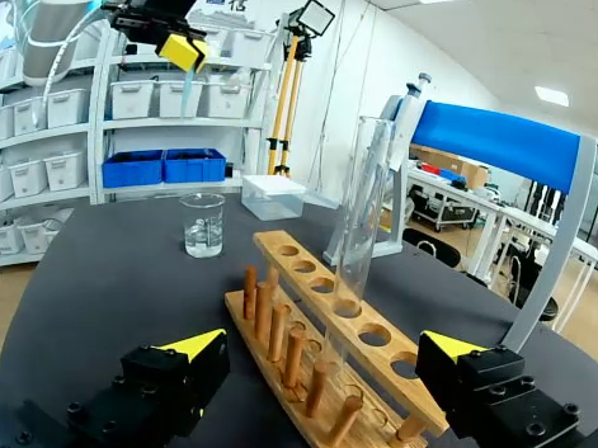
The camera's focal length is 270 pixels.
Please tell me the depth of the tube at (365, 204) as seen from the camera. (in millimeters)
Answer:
around 144 millimeters
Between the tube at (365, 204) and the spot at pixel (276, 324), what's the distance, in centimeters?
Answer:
around 10.9 centimeters
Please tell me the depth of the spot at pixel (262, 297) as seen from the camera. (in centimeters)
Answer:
around 21.0 centimeters
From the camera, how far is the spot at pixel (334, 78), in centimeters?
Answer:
around 244.3 centimeters
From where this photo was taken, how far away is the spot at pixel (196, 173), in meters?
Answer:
around 1.614 meters
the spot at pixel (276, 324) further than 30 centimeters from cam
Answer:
no
